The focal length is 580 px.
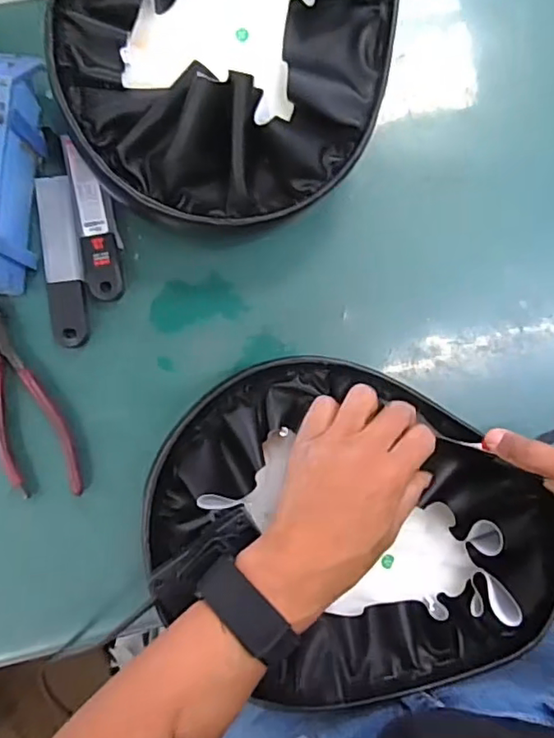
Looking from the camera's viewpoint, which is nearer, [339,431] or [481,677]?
[339,431]

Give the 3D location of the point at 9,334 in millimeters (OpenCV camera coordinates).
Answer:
(-201, -26, 449)

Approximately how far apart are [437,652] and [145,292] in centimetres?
33.5

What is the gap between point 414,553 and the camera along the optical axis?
0.400 metres

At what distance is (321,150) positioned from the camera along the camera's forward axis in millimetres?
395

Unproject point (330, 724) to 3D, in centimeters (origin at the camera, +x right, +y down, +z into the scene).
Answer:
(3.5, 22.8, 37.1)

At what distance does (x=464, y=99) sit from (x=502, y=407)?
0.253 meters

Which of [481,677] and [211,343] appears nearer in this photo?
[481,677]

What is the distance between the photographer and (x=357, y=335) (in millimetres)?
463

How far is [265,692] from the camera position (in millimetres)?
373

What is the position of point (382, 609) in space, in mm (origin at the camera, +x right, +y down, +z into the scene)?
(72, 163, 390)

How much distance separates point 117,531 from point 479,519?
269mm

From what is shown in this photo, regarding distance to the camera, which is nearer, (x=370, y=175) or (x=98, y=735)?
(x=98, y=735)

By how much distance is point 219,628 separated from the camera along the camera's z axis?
296 millimetres

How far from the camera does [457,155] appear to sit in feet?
1.520

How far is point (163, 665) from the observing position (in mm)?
291

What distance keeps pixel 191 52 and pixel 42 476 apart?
1.072 feet

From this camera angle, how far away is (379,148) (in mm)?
455

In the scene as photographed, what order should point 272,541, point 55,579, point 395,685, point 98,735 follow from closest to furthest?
1. point 98,735
2. point 272,541
3. point 395,685
4. point 55,579

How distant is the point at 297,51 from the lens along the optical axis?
1.338 feet

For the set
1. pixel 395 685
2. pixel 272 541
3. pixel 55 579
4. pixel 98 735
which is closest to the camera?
pixel 98 735

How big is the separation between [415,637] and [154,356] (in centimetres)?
27.8

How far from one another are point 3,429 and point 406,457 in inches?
11.90
